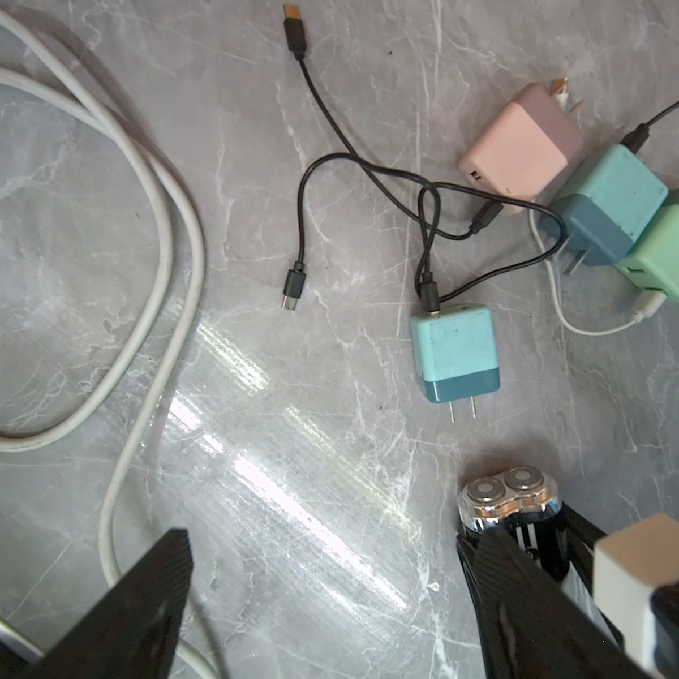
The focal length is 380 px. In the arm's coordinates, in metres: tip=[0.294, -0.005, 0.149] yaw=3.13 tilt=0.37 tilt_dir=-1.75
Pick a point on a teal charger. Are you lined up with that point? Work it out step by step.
Teal charger: at (456, 357)
Where the gripper would land: (322, 397)
Gap right in the picture ≈ 0.072 m
Gap up in the picture ≈ 0.027 m
Picture right, in the arm's axes = (cos(yaw), sin(yaw)) = (cos(3.13), sin(3.13)) = (-1.000, 0.012)
Picture up, in the arm's axes = (-sin(yaw), cos(yaw)) = (-0.012, -1.000)
Move = gap right * picture right + gap up * picture up = 0.072 * (-1.000, 0.012) + 0.027 * (-0.012, -1.000) = (-0.072, -0.026) m
Goal = tip + move = (0.294, -0.005) + (-0.072, -0.026) = (0.222, -0.031) m
Distance to move = sqrt((-0.072)^2 + (-0.026)^2) = 0.077 m
Lined up (within 0.02 m)? 0.077 >= 0.02, so no
